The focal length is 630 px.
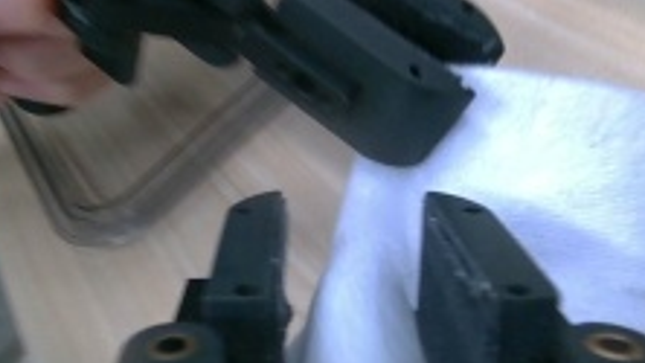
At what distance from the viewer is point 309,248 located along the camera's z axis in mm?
178

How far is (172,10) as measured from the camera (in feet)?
0.364

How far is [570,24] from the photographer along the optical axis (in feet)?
0.604

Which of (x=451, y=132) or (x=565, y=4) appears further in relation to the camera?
(x=565, y=4)

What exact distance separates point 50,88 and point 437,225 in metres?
0.130

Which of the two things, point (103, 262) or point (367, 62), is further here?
point (103, 262)

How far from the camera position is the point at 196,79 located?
237 mm

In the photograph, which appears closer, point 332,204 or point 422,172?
point 422,172

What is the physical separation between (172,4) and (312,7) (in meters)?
0.025

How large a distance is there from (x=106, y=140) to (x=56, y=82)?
0.071 m

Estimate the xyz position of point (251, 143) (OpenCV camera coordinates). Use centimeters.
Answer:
(-2.4, -1.2, 20.9)

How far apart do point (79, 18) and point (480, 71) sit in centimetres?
7.3

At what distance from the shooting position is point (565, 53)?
180 millimetres

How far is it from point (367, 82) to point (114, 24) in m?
0.046

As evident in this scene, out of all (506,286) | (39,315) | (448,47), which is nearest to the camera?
(506,286)

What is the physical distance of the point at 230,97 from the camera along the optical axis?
8.61 inches

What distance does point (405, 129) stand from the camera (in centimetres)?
10.7

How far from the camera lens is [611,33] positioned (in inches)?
6.97

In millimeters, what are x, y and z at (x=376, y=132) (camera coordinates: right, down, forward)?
(10, -9, 116)

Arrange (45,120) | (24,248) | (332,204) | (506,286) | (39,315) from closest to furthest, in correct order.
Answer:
(506,286) < (332,204) < (39,315) < (24,248) < (45,120)

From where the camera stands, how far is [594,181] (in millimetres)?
96

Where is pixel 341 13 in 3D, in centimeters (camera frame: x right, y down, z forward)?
(0.3, -3.0, 11.6)

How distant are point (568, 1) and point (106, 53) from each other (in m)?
0.136
